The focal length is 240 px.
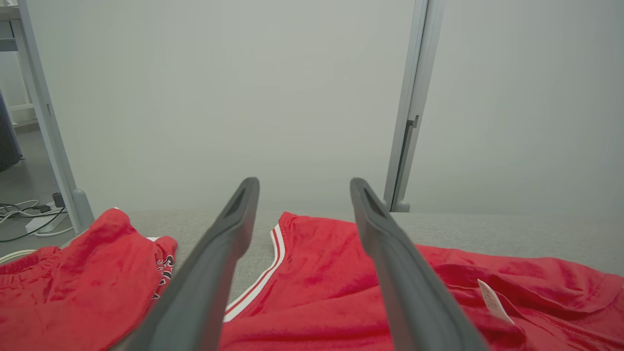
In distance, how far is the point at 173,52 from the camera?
1.935ft

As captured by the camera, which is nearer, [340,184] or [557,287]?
[557,287]

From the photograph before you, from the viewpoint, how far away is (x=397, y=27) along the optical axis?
22.31 inches

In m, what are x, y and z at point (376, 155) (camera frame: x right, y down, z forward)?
(0.187, -0.042, 0.686)

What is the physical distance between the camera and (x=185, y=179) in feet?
2.36

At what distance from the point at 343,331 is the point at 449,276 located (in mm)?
127

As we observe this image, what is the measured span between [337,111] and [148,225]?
0.49m

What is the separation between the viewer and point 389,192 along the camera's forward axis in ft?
2.40

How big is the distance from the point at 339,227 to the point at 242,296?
5.39 inches

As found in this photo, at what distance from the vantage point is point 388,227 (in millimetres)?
78

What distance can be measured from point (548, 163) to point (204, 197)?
105.0 centimetres

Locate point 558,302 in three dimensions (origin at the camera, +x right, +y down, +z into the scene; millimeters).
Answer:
(240, 129, 216)

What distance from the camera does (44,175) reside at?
1.26 metres

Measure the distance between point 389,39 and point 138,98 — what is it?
2.216 feet

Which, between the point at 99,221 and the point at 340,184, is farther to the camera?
the point at 340,184

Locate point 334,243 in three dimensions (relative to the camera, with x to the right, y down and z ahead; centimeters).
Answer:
(2.8, 9.1, 29.3)

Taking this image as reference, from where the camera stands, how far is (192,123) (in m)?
0.66

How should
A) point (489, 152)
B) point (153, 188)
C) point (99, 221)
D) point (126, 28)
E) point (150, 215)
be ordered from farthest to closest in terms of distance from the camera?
point (153, 188)
point (489, 152)
point (126, 28)
point (150, 215)
point (99, 221)

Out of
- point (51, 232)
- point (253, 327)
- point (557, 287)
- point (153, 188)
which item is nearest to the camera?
point (253, 327)

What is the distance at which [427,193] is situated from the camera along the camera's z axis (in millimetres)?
730

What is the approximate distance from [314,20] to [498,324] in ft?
2.07

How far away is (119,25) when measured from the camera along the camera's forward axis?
565 millimetres

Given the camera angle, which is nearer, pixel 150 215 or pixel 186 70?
pixel 150 215
